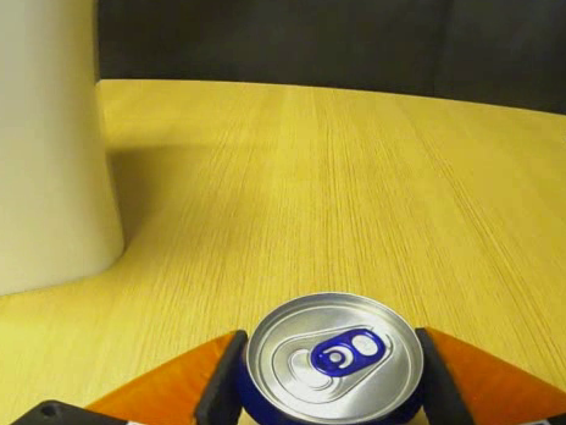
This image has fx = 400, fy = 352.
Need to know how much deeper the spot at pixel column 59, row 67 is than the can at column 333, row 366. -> 5.2 cm
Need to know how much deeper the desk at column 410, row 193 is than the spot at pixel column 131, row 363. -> 15.4 cm
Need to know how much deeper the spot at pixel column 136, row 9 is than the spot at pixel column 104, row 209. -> 25.2 cm
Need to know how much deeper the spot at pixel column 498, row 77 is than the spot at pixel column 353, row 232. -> 22.9 cm
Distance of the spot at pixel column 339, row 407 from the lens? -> 10.7 cm
